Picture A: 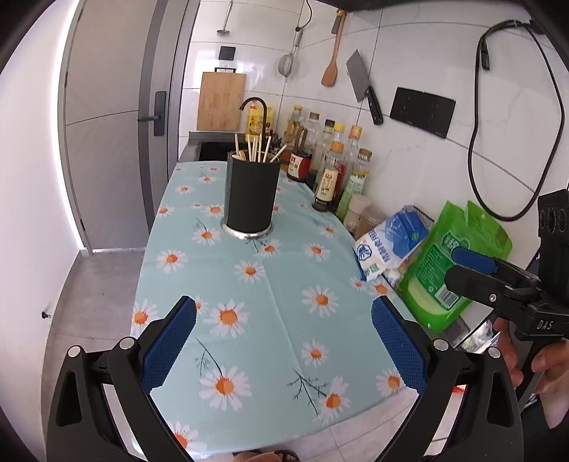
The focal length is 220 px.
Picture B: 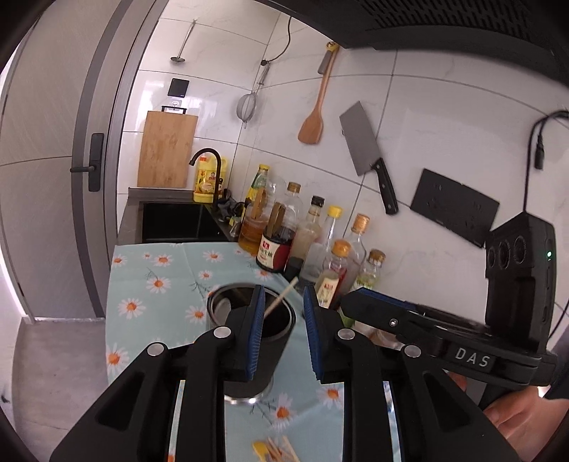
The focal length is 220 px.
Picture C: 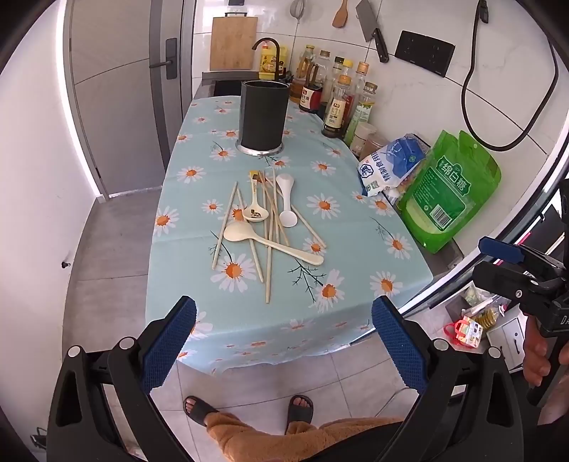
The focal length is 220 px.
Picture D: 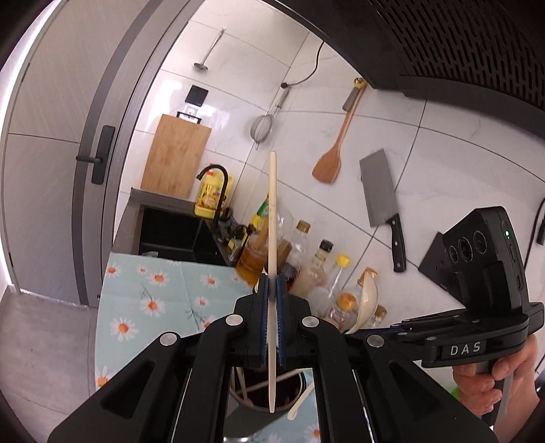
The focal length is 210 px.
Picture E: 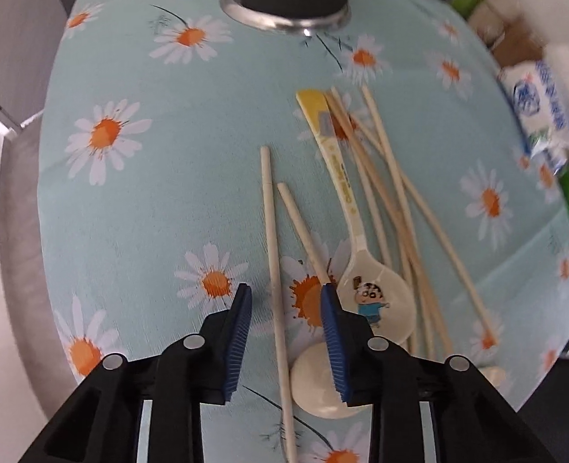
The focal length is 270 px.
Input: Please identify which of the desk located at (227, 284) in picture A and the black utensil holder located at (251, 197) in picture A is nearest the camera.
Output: The desk.
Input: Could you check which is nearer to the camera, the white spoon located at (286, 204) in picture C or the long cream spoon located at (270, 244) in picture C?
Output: The long cream spoon.
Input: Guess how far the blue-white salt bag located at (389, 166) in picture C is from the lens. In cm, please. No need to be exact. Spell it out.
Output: Forty-three centimetres.
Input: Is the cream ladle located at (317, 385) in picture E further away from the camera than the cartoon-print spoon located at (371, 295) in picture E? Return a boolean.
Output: False
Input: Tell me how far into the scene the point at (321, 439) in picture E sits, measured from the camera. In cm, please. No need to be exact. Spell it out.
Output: Twelve centimetres.
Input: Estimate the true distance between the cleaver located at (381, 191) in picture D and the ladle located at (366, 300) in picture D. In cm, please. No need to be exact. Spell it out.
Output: Thirty-eight centimetres.
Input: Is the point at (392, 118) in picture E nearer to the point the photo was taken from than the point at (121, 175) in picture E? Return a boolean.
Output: False
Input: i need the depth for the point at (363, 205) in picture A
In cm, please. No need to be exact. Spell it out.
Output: Fifty centimetres.
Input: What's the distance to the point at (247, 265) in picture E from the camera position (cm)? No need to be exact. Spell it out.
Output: Fourteen centimetres.
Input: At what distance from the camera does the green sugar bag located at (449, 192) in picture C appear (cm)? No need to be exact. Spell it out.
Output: Thirty-two centimetres.
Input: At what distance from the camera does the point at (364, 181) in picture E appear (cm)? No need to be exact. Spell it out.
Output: Fifteen centimetres.
